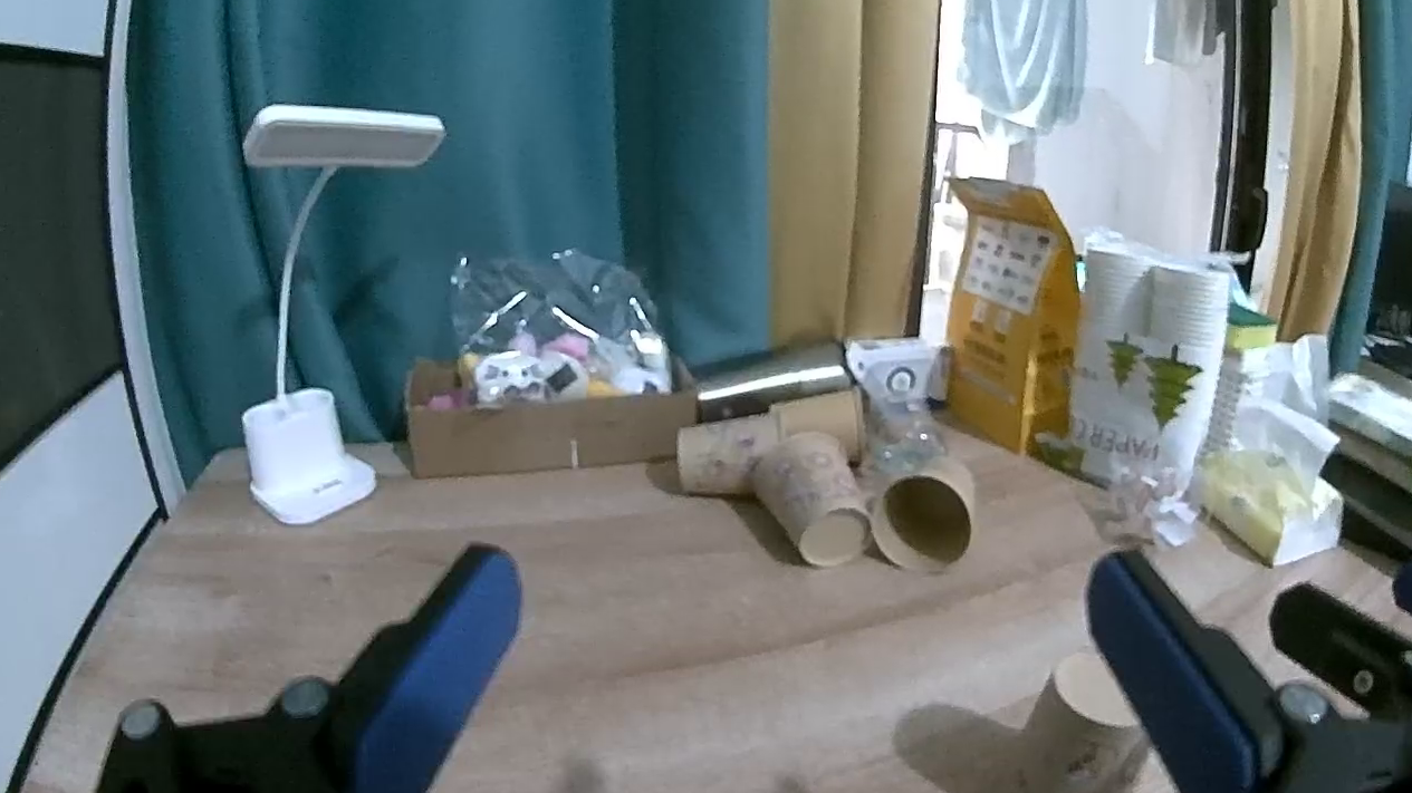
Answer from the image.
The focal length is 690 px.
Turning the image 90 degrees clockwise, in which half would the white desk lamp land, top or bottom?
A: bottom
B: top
B
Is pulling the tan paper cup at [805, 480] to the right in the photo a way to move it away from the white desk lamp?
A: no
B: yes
B
